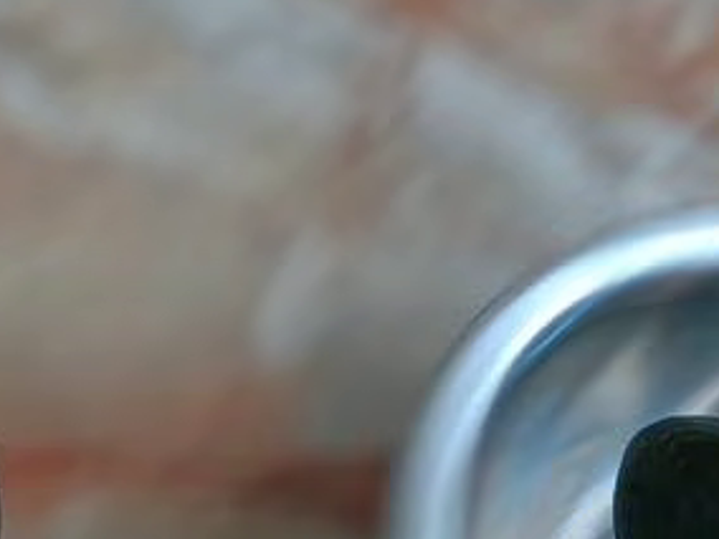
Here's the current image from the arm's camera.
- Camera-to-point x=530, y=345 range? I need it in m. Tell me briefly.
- Looking through the camera, point x=530, y=345 is about 0.132 m away.
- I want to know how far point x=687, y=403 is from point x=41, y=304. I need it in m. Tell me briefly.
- Point x=687, y=403 and point x=41, y=304 sit about 0.104 m from each other.
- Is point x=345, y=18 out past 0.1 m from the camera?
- Yes.
